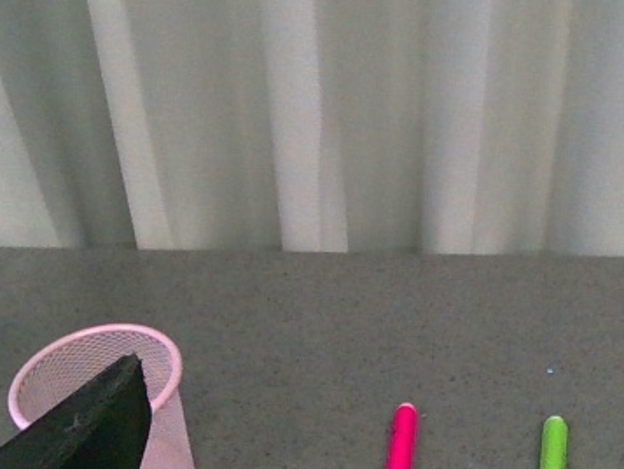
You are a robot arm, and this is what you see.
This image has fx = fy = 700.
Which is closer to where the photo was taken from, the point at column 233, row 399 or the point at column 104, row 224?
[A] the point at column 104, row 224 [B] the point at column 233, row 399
B
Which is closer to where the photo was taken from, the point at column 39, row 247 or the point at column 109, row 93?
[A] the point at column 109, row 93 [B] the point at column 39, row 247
A
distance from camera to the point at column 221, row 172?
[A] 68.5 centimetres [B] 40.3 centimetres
A
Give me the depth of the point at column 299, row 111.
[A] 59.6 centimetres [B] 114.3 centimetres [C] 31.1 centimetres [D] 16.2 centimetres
A
